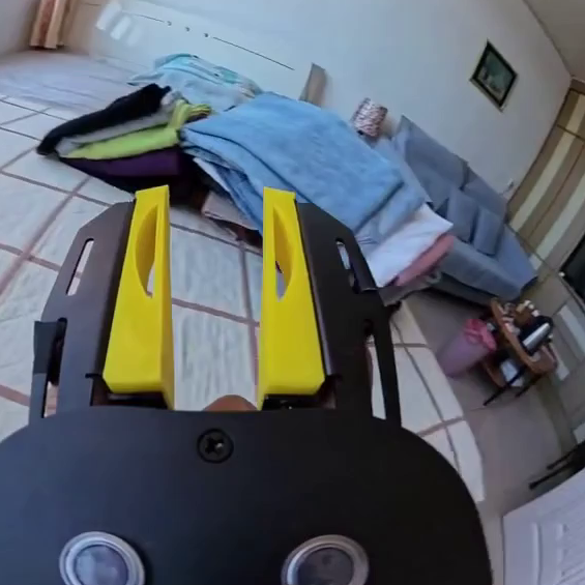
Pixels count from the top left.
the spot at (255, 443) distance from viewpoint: 0.05 m.
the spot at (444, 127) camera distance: 2.06 m.
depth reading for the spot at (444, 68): 1.73 m.
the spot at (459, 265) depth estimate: 1.89 m.
